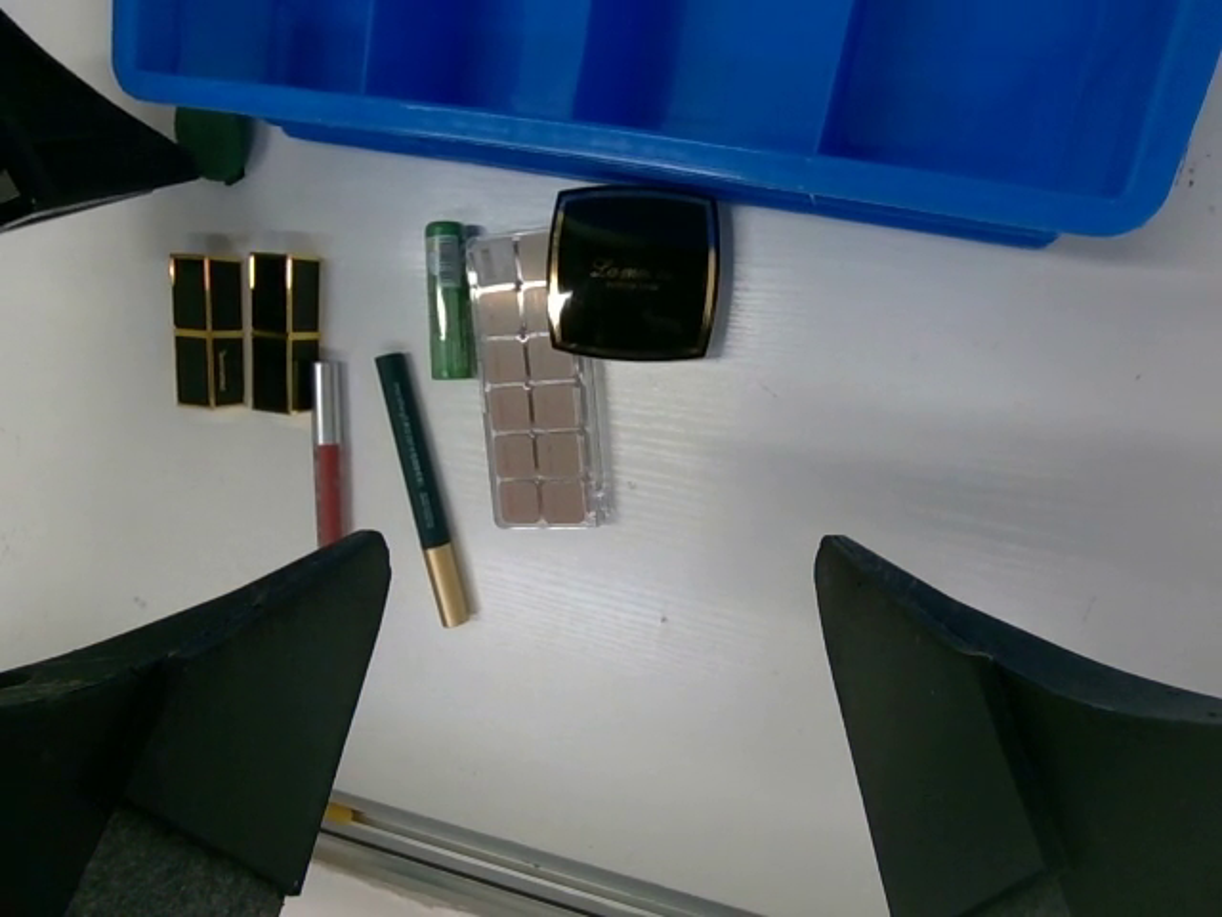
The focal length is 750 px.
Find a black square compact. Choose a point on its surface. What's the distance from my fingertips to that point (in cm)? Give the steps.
Where the fingertips would meet: pixel (598, 549), depth ≈ 14.9 cm
Black square compact: pixel (634, 274), depth ≈ 28.9 cm
Forward = object depth - fingertip depth = 28.9 - 14.9 = 14.0 cm
Right of the fingertips ≈ 0.8 cm
Down from the fingertips ≈ -8.8 cm
Straight-line distance = sqrt(forward^2 + right^2 + down^2) = sqrt(14.0^2 + 0.8^2 + (-8.8)^2) = 16.6 cm
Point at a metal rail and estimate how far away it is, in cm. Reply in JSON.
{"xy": [497, 858], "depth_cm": 38.6}
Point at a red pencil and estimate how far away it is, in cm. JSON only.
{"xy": [329, 478], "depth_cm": 36.3}
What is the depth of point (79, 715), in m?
0.067
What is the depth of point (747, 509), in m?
0.316
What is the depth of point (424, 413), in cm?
35.2
